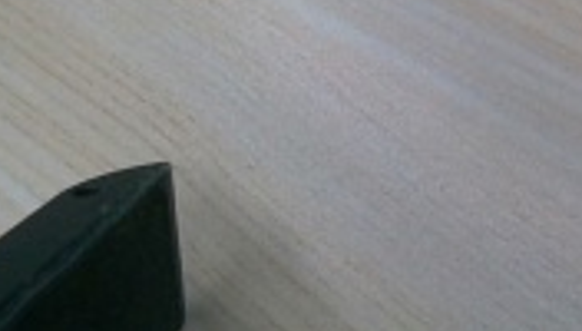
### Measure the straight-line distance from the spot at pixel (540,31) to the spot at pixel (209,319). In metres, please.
0.07 m

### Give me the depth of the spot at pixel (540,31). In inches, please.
4 in

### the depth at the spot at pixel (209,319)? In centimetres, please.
10 cm

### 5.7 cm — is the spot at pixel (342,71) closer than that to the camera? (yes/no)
no

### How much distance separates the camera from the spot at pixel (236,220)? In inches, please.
4 in

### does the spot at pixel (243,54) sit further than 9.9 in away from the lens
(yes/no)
no

